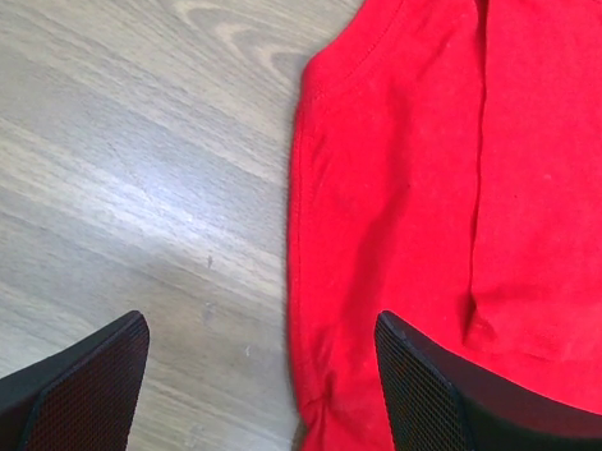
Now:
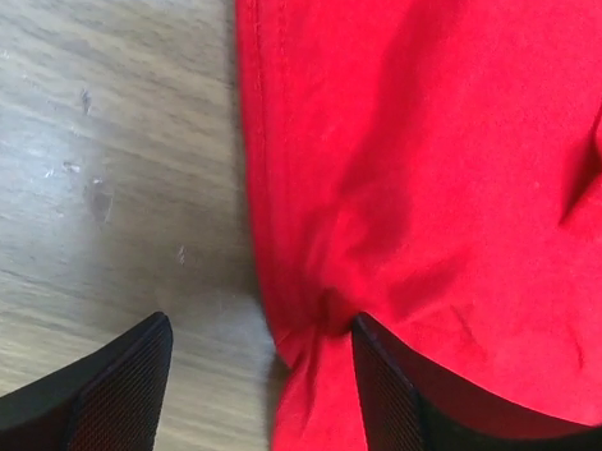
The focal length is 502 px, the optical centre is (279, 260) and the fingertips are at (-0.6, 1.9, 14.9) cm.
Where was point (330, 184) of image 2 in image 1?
[333, 310]
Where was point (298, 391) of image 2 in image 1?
[312, 445]
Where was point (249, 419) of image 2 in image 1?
out of view
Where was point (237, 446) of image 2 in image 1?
out of view
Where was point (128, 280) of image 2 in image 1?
[214, 364]
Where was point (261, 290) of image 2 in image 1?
[293, 373]
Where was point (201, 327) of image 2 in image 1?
[253, 400]
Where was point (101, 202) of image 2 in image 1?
[208, 315]
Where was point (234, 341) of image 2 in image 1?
[274, 412]
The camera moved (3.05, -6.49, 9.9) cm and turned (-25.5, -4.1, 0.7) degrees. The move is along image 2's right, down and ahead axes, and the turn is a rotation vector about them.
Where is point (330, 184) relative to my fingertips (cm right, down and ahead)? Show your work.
Same point in image 1: (333, 310)
Lens distortion: small
Corrected for the turn = (333, 310) rotated by (25.5, 4.1, -0.7) degrees = (374, 77)
Shift in y = 77 − 184 = -107 px
Pixels from centre = 77 − 260 = -183 px
Depth = (focal length × move down − pixels from centre × move ahead) / shift = (502 × (-6.49) − (-183) × 9.9) / (-107) = (-3257.98 − (-1811.7)) / (-107) = -1446.28 / (-107) = 13.5 cm
Right of the camera = (x − centre x) × depth / focal length = (330 − 279) × 13.5 / 502 = 1.4 cm
Down from the camera = (y − centre y) × depth / focal length = (184 − 260) × 13.5 / 502 = -2.0 cm
Offset = (right, down, depth) − fingertips = (1.4, -2.0, 13.5) − (-0.6, 1.9, 14.9) = (2.0, -3.9, -1.4) cm
Between the fingers? no
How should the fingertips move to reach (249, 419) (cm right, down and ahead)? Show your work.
Same point in image 1: out of view, so can't triangulate
Depth ≈ 17.4 cm
Right of the camera = (x − centre x) × depth / focal length = (249 − 279) × 17.4 / 502 = -1.0 cm
Down from the camera = (y − centre y) × depth / focal length = (419 − 260) × 17.4 / 502 = 5.5 cm
Offset = (right, down, depth) − fingertips = (-1.0, 5.5, 17.4) − (-0.6, 1.9, 14.9) = (-0.4, 3.6, 2.5) cm
Between the fingers? no
